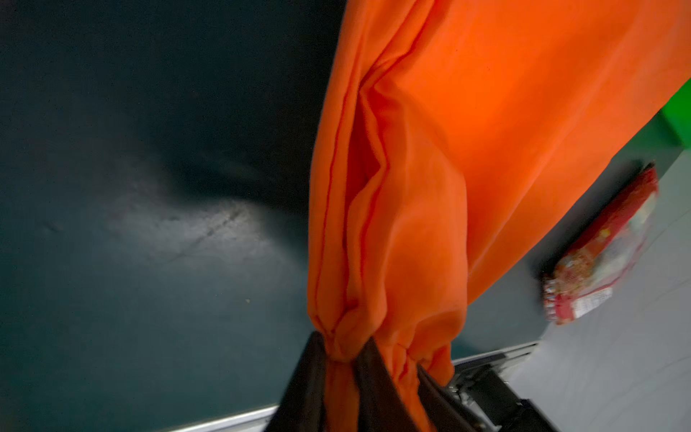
What side-to-side motion aligns the claw with the cloth at pixel (x=486, y=102)?
[a] left by 9.2 centimeters
[b] right by 9.2 centimeters
[b]
How far away along the pointing direction is the cloth at pixel (x=486, y=102) from the gripper fingertips?
[a] 16.7 centimeters
[b] 6.7 centimeters
[c] 10.6 centimeters
[c]
